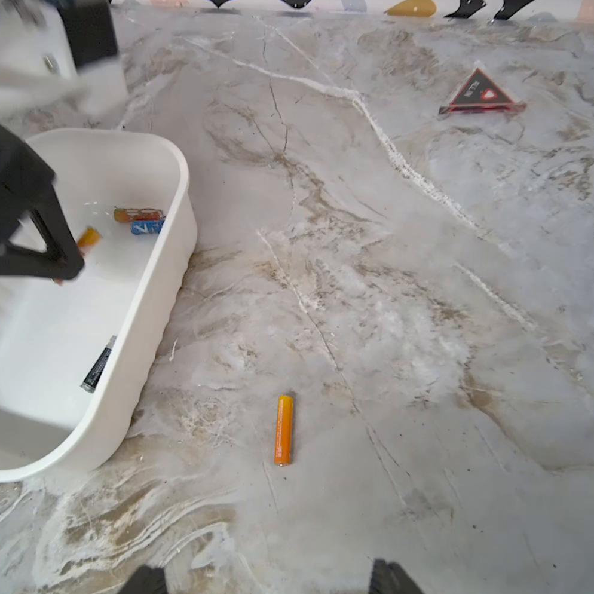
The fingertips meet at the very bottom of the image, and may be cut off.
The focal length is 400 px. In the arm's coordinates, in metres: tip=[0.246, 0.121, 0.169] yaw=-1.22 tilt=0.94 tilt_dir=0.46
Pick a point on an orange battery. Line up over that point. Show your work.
Orange battery: at (284, 433)
Spot straight below the gripper: (311, 578)
Offset right in the picture: about -0.014 m
Offset up in the picture: about 0.079 m
Picture right, in the arm's axes = (cos(yaw), sin(yaw)) = (cos(-1.22), sin(-1.22)) = (0.344, -0.939)
Picture up, in the arm's axes = (-sin(yaw), cos(yaw)) = (0.939, 0.344)
Move = offset right * picture right + offset up * picture up = -0.014 * (0.344, -0.939) + 0.079 * (0.939, 0.344) = (0.069, 0.040) m
Goal = tip + move = (0.246, 0.121) + (0.069, 0.040) = (0.315, 0.161) m
Length of the move = sqrt(0.069^2 + 0.040^2) = 0.080 m
Lined up to begin with (within 0.02 m)? 0.080 >= 0.02, so no
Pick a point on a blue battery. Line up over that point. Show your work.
Blue battery: at (140, 226)
Spot straight below the gripper: (311, 578)
Offset right in the picture: about -0.135 m
Offset up in the picture: about 0.248 m
Picture right, in the arm's axes = (cos(yaw), sin(yaw)) = (cos(-1.22), sin(-1.22)) = (0.344, -0.939)
Picture up, in the arm's axes = (-sin(yaw), cos(yaw)) = (0.939, 0.344)
Move = offset right * picture right + offset up * picture up = -0.135 * (0.344, -0.939) + 0.248 * (0.939, 0.344) = (0.186, 0.212) m
Goal = tip + move = (0.246, 0.121) + (0.186, 0.212) = (0.432, 0.333) m
Length of the move = sqrt(0.186^2 + 0.212^2) = 0.282 m
Lined up to begin with (within 0.02 m)? 0.282 >= 0.02, so no
